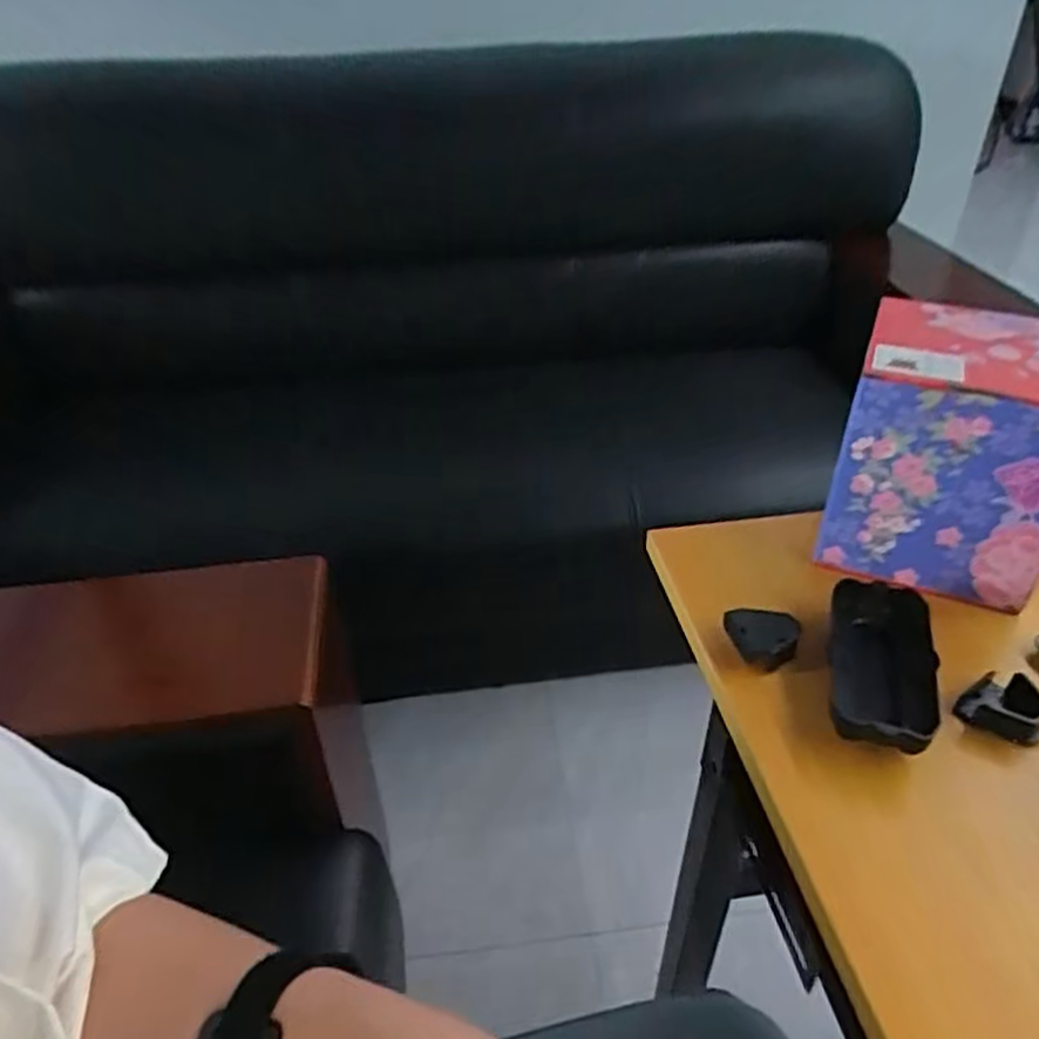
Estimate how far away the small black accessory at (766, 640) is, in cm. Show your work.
Edge pixels: (724, 630), (801, 630)
Real size: about 4.5 cm
Size in the image = 801 - 724 = 77 px
Focal length: about 800 px
Distance from the camera = focal length * real size / size in the image = 800 * 4.5 / 77 = 46.8 cm
